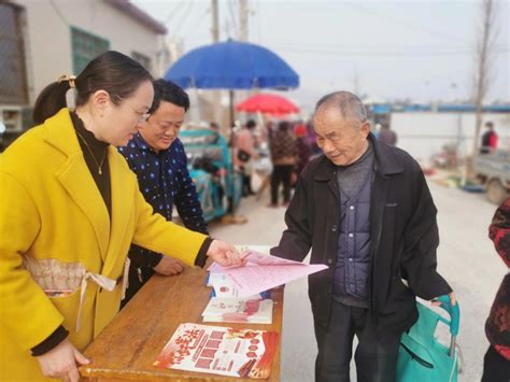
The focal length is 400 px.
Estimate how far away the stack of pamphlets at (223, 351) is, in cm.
118.0
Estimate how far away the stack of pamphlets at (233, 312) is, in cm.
145.1
